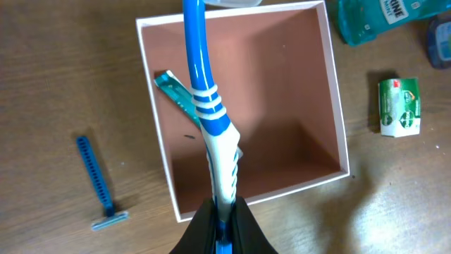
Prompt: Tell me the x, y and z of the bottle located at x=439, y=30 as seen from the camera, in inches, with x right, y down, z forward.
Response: (13.4, -6.1, 14.3)

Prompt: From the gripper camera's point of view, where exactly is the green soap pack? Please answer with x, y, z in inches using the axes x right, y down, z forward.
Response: (10.1, -1.5, 13.2)

